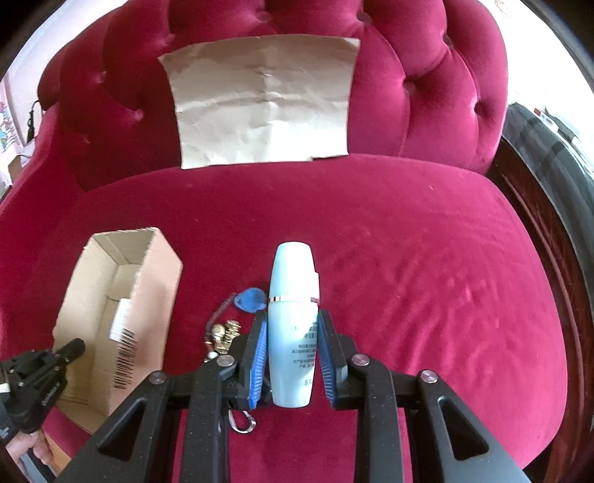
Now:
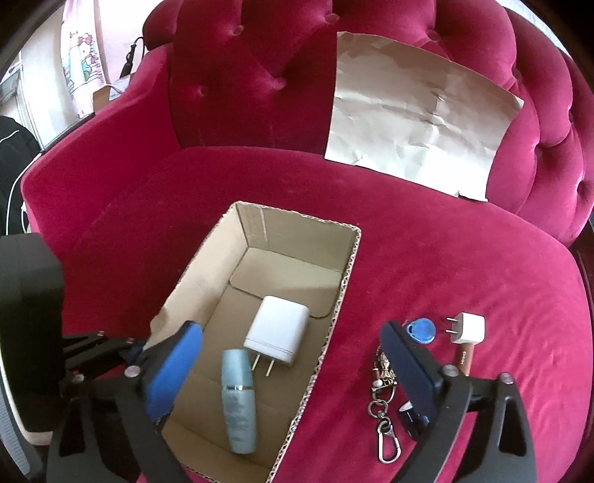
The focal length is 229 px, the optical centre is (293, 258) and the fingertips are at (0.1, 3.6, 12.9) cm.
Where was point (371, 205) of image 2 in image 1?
[210, 197]
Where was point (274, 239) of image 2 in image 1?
[126, 254]
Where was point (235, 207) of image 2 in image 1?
[93, 239]
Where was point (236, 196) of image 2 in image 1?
[113, 225]
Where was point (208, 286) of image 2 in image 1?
[89, 302]
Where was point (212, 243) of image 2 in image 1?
[81, 270]
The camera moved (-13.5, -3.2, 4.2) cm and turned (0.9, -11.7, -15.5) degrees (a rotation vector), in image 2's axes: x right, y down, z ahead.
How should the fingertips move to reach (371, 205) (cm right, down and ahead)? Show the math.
Same point in image 1: (210, 197)
Lens distortion: too large to triangulate
Estimated depth ≈ 29.5 cm
Right of the camera ≈ 10.8 cm
Down from the camera ≈ -7.2 cm
Offset = (right, down, depth) - fingertips = (10.8, -7.2, 29.5) - (0.1, 3.6, 12.9) = (10.7, -10.8, 16.6) cm
Would closing now pinch that exact spot? no
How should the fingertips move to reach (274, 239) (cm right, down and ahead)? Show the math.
Same point in image 1: (126, 254)
Lens distortion: too large to triangulate
Estimated depth ≈ 23.3 cm
Right of the camera = (x - centre x) × depth / focal length = (274 - 293) × 23.3 / 229 = -1.9 cm
Down from the camera = (y - centre y) × depth / focal length = (239 - 258) × 23.3 / 229 = -1.9 cm
Offset = (right, down, depth) - fingertips = (-1.9, -1.9, 23.3) - (0.1, 3.6, 12.9) = (-2.0, -5.5, 10.4) cm
Would closing now pinch that exact spot? no
